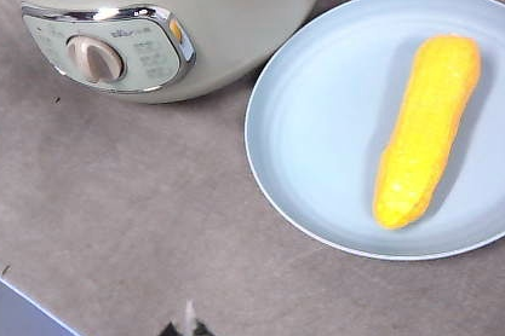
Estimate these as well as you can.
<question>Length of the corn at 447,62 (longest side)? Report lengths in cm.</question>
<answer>12.7 cm</answer>
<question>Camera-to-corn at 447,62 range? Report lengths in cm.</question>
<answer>33.4 cm</answer>
